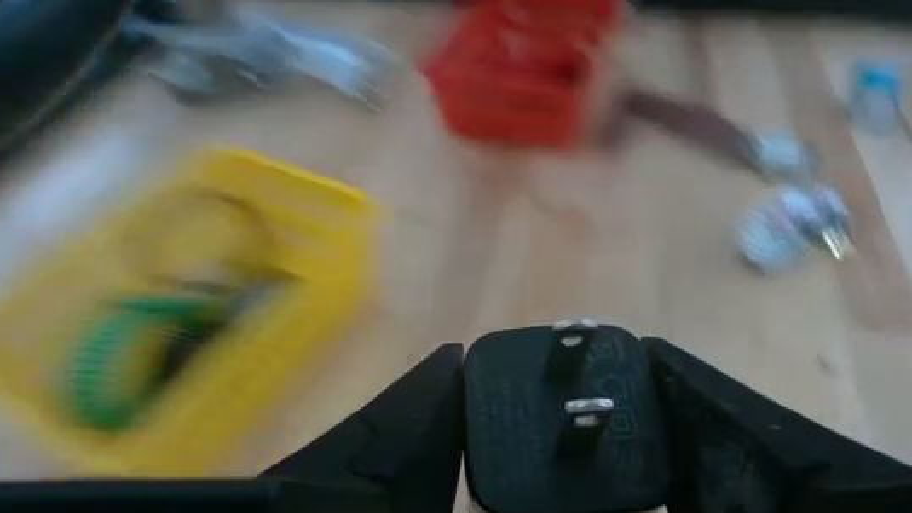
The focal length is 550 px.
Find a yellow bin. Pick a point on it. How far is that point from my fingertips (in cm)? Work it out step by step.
Where the fingertips would meet: pixel (557, 368), depth ~ 11.0 cm
Yellow bin: pixel (23, 334), depth ~ 23.4 cm
Ahead = object depth - fingertip depth = 23.4 - 11.0 = 12.4 cm
Right of the fingertips ~ -21.7 cm
Down from the fingertips ~ 0.8 cm
Straight-line distance = sqrt(ahead**2 + right**2 + down**2) = sqrt(12.4**2 + (-21.7)**2 + 0.8**2) = 25.0 cm
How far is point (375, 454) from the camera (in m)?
0.062
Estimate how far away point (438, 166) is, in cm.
37.4
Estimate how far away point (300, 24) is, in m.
0.532
